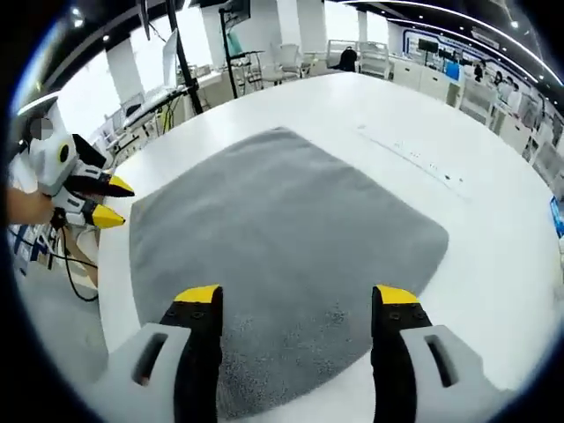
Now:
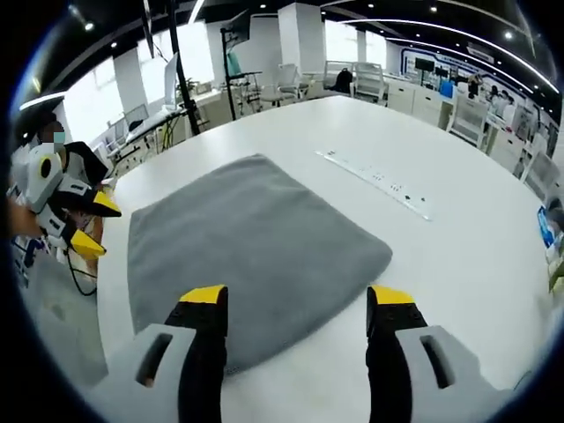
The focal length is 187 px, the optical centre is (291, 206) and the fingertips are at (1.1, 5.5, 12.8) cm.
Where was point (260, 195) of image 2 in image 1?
[290, 171]
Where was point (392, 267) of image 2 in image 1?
[449, 252]
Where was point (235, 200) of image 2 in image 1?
[260, 179]
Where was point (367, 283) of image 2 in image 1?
[428, 271]
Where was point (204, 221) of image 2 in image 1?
[223, 207]
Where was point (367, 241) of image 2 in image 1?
[424, 225]
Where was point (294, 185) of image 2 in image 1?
[331, 160]
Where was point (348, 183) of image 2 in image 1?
[387, 160]
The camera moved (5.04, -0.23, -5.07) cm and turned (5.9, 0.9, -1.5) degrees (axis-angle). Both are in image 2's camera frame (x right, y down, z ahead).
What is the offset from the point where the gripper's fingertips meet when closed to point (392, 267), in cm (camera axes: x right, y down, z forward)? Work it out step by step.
Same point in image 1: (449, 252)
Lens distortion: too large to triangulate
Estimated depth ≈ 20.2 cm
Right of the camera ≈ 12.7 cm
Down from the camera ≈ 7.7 cm
Offset = (right, down, depth) - fingertips = (12.7, 7.7, 20.2) - (1.1, 5.5, 12.8) = (11.6, 2.2, 7.4) cm
If I closed now, would that point be between the fingertips? no
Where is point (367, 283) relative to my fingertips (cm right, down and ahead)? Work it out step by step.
Same point in image 1: (428, 271)
Lens distortion: too large to triangulate
Estimated depth ≈ 19.1 cm
Right of the camera ≈ 8.8 cm
Down from the camera ≈ 9.0 cm
Offset = (right, down, depth) - fingertips = (8.8, 9.0, 19.1) - (1.1, 5.5, 12.8) = (7.7, 3.5, 6.3) cm
If I closed now, would that point be between the fingertips? no
